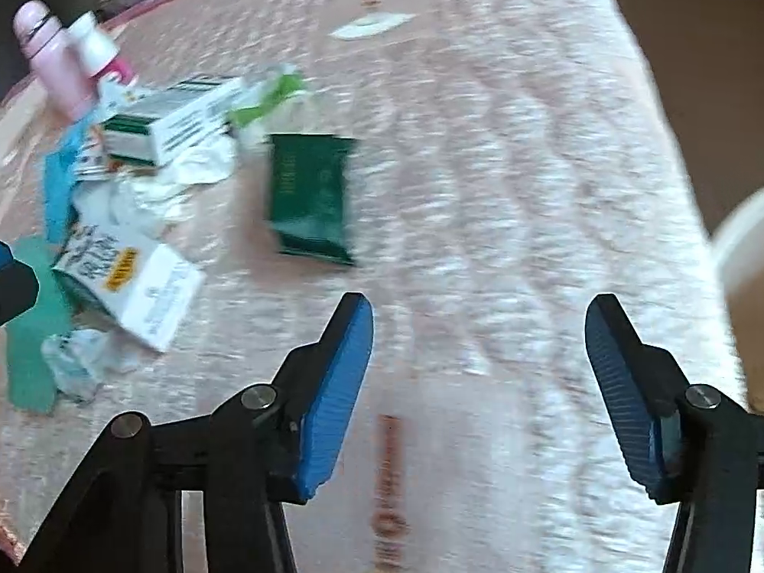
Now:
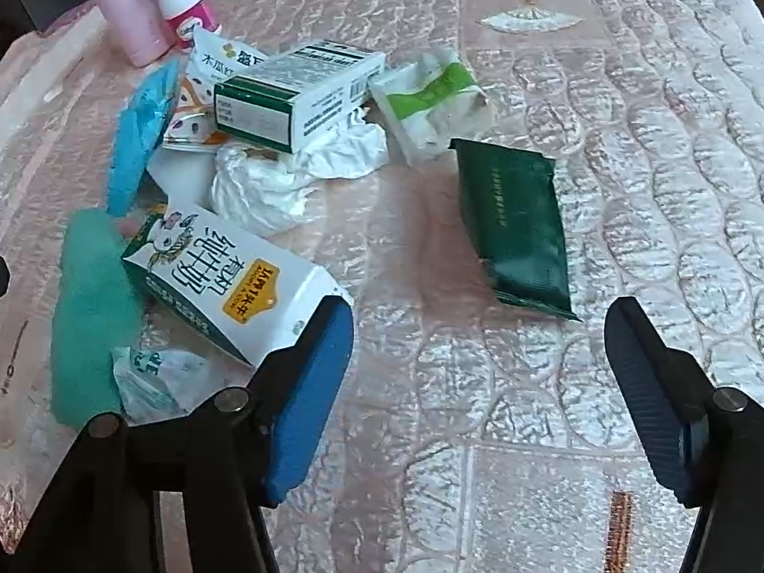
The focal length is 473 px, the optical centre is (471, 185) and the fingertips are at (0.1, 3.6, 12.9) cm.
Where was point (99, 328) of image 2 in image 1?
[39, 325]
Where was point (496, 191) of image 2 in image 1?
[288, 169]
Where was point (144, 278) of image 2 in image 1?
[65, 279]
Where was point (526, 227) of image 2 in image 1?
[308, 195]
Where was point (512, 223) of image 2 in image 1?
[297, 192]
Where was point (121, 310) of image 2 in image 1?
[56, 311]
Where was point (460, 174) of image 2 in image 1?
[270, 161]
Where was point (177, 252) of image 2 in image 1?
[82, 254]
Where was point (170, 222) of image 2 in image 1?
[80, 234]
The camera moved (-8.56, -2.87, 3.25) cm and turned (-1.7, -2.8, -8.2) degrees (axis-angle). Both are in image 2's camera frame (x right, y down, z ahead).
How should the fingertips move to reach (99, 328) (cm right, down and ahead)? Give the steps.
In image 1: (39, 325)
Lens distortion: too large to triangulate
Depth ≈ 17.1 cm
Right of the camera ≈ -18.3 cm
Down from the camera ≈ 7.0 cm
Offset = (right, down, depth) - fingertips = (-18.3, 7.0, 17.1) - (0.1, 3.6, 12.9) = (-18.4, 3.4, 4.2) cm
Between the fingers? no
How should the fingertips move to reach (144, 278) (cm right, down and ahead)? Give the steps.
In image 1: (65, 279)
Lens distortion: too large to triangulate
Depth ≈ 18.3 cm
Right of the camera ≈ -15.7 cm
Down from the camera ≈ 4.4 cm
Offset = (right, down, depth) - fingertips = (-15.7, 4.4, 18.3) - (0.1, 3.6, 12.9) = (-15.8, 0.8, 5.4) cm
Between the fingers? no
